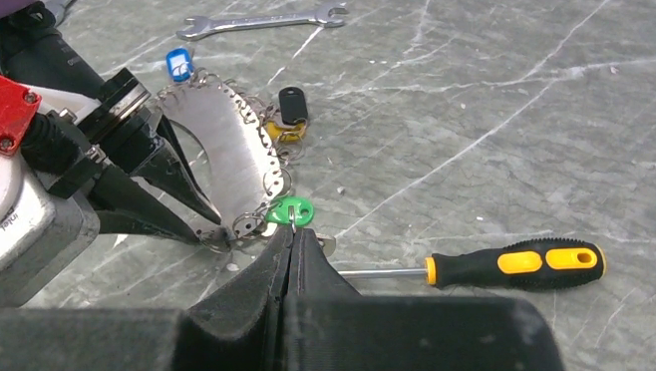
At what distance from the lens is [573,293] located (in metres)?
0.269

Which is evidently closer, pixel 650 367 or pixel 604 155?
pixel 650 367

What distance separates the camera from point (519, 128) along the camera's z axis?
13.64 inches

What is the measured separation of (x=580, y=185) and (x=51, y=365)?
1.143ft

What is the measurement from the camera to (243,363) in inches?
1.87

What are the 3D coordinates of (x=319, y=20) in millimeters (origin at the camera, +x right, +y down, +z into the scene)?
(-9, -166, 434)

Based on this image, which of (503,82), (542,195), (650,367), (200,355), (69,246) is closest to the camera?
(200,355)

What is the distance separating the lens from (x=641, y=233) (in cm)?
29.1

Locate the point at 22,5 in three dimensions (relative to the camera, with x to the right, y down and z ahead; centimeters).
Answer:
(-12.9, -7.6, 17.6)

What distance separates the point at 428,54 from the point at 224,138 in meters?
0.203

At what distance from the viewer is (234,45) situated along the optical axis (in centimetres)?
42.4

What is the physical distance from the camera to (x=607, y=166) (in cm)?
32.3

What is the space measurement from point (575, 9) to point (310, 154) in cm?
31.1

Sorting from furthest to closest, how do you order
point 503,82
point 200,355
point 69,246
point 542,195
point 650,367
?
point 503,82
point 542,195
point 650,367
point 69,246
point 200,355

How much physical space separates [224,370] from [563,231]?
0.979 ft

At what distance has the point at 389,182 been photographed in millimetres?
322

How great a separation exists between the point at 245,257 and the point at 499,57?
0.287 meters

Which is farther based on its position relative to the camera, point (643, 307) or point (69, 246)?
point (643, 307)

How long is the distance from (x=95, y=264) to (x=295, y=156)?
164mm

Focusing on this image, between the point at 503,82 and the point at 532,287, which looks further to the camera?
the point at 503,82

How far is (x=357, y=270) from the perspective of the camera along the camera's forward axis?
0.908 feet

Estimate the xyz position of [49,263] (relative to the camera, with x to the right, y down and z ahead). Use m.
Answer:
(-0.087, 0.025, 0.132)

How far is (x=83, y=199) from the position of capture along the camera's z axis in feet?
0.451
